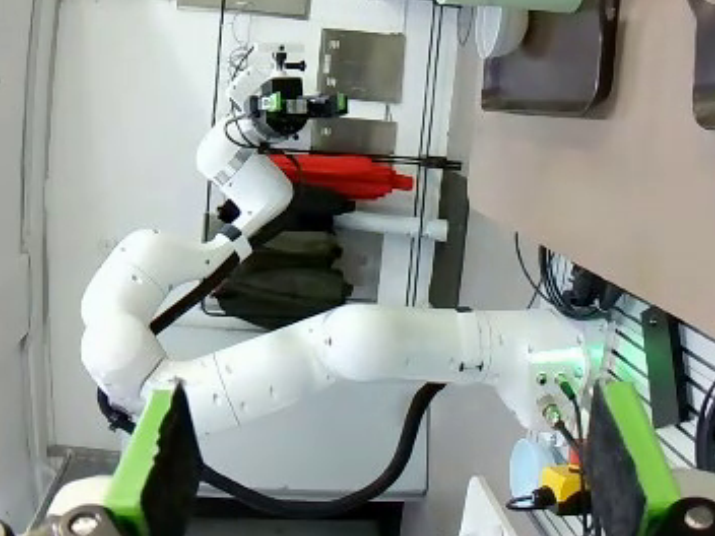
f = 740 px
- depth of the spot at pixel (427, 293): 181.2 inches.
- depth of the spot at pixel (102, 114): 162.2 inches.
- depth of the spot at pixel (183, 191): 169.6 inches.
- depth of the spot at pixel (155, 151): 166.2 inches.
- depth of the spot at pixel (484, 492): 51.0 inches.
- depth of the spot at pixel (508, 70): 39.7 inches.
